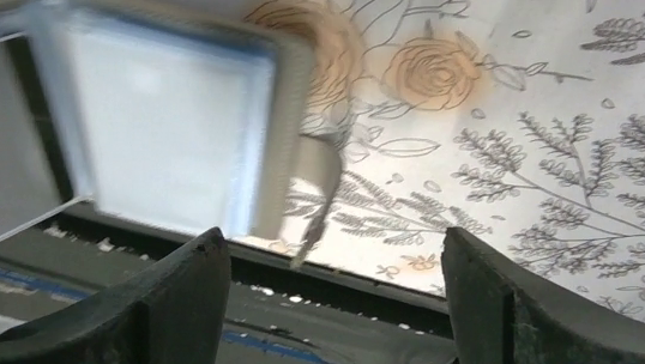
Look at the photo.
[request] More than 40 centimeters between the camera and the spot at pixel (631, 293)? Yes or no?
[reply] No.
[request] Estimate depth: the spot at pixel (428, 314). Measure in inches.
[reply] Approx. 10.1 inches.
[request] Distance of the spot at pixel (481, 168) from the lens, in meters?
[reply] Approx. 0.179 meters.
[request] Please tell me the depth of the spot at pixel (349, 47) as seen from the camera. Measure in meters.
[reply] Approx. 0.155 meters.
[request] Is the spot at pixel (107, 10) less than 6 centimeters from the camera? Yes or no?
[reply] No.
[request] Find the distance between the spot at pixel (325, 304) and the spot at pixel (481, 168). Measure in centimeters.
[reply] Approx. 12.2 centimeters.
